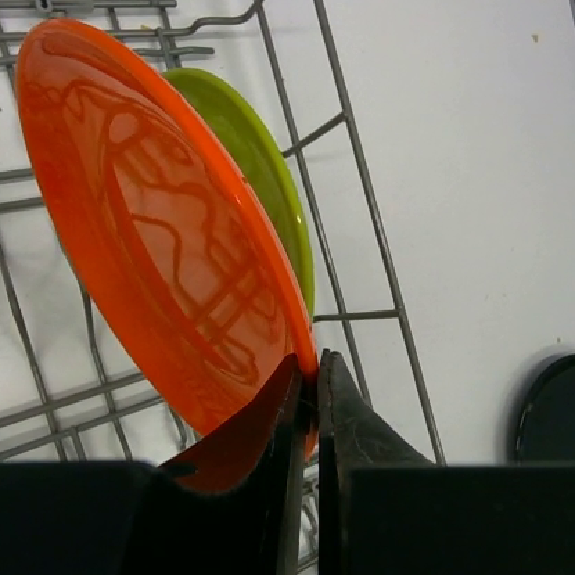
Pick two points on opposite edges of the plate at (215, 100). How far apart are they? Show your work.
True size ≈ 8.6 cm
Opposite edges: (195, 69), (313, 261)
Size in the image = √((313 − 195)² + (261 − 69)²) = 225 px
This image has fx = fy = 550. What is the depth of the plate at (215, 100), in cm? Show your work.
Depth = focal length × true size ÷ size in the image = 550 × 8.6 ÷ 225 = 21.0 cm
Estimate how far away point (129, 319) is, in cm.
21.1
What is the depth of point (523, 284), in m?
0.442
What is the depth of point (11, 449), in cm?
25.7
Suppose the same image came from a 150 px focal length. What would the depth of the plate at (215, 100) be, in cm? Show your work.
Depth = focal length × true size ÷ size in the image = 150 × 8.6 ÷ 225 = 5.7 cm
